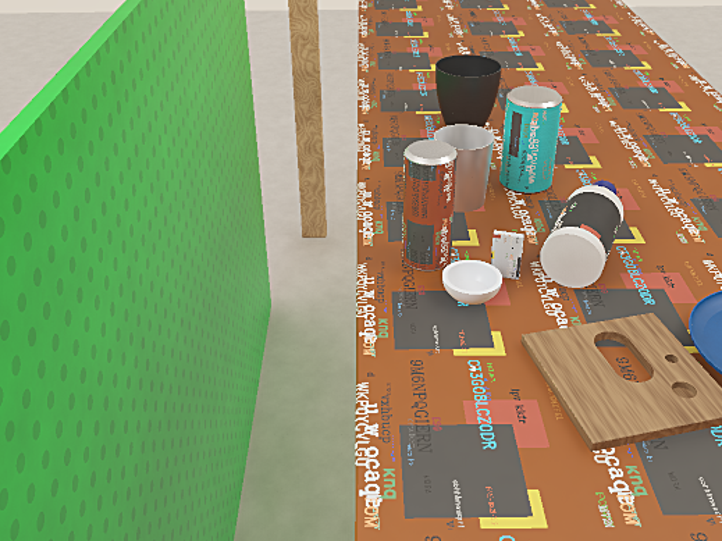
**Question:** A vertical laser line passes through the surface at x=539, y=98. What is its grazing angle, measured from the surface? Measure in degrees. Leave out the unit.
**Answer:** 88

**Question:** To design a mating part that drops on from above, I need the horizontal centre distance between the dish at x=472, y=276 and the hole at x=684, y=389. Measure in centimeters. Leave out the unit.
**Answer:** 22.5

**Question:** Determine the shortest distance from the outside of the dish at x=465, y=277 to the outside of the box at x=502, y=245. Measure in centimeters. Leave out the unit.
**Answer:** 0.8

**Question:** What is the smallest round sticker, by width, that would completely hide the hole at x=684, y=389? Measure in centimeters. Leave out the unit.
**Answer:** 2.0

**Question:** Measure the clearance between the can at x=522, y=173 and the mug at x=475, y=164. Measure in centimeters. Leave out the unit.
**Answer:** 2.9

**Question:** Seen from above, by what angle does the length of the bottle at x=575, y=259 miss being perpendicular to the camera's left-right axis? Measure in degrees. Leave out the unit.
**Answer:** 27

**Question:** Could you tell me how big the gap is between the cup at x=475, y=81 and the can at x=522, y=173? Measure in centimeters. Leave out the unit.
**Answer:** 12.5

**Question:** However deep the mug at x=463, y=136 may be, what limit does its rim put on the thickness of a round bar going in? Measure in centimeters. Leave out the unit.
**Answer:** 6.8

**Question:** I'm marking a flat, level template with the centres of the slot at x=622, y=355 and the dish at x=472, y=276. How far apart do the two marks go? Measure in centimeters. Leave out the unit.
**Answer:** 16.6

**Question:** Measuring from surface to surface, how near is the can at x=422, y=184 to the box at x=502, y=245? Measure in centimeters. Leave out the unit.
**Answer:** 4.4

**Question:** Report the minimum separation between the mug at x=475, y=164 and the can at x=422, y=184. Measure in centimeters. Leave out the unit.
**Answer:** 8.0

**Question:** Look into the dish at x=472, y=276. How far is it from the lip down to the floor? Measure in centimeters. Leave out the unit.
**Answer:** 1.7

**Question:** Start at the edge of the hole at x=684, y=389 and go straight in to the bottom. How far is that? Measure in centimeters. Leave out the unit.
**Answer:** 0.7

